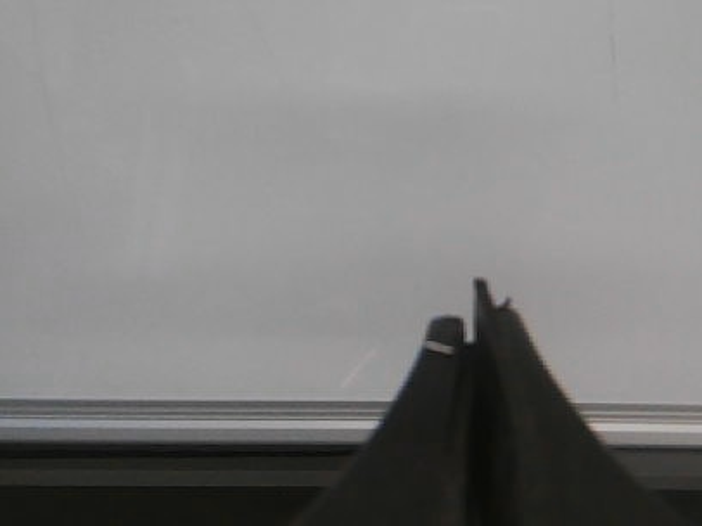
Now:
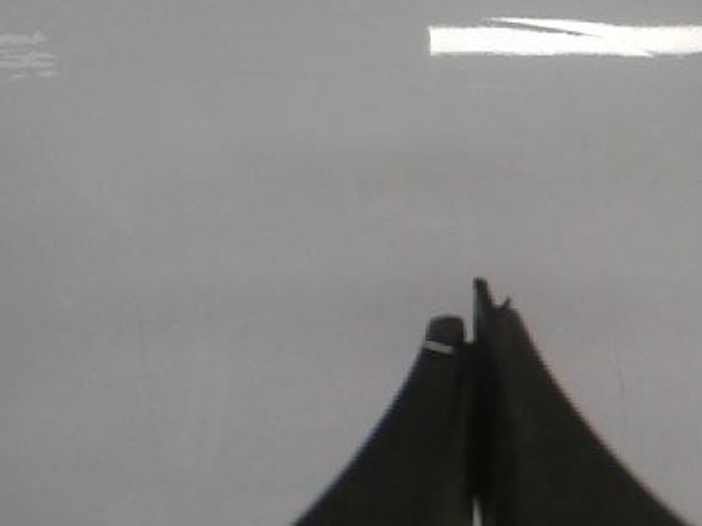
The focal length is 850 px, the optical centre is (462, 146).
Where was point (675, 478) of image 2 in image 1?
[672, 163]
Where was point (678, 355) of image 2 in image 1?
[683, 12]
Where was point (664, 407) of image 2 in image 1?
[664, 77]
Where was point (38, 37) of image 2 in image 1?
out of view
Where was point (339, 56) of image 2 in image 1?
out of view
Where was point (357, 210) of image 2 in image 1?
out of view
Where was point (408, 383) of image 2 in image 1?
on the gripper
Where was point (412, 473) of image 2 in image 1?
on the gripper
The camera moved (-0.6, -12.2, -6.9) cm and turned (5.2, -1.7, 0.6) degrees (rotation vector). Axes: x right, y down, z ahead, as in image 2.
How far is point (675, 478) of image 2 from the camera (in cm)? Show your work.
In image 1: (672, 163)
Lens distortion: small
Without the rotation = (672, 163) rotated by (-5.2, 1.7, -0.6) degrees = (701, 239)
Disparity in y = 239 - 478 = -239 px
Pixels from centre = 239 - 146 = 93 px
Depth = (focal length * move down - pixels from centre * move ahead) / disparity = (850 * (-12.2) - 93 * (-6.9)) / (-239) = (-10370 - (-641.7)) / (-239) = -9728.3 / (-239) = 40.7 cm
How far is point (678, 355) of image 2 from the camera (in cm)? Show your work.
In image 1: (683, 12)
Lens distortion: small
Without the rotation = (683, 12) rotated by (-5.2, 1.7, -0.6) degrees = (707, 87)
Disparity in y = 87 - 355 = -268 px
Pixels from centre = 87 - 146 = -59 px
Depth = (focal length * move down - pixels from centre * move ahead) / disparity = (850 * (-12.2) - (-59) * (-6.9)) / (-268) = (-10370 - 407.1) / (-268) = -10777.1 / (-268) = 40.2 cm
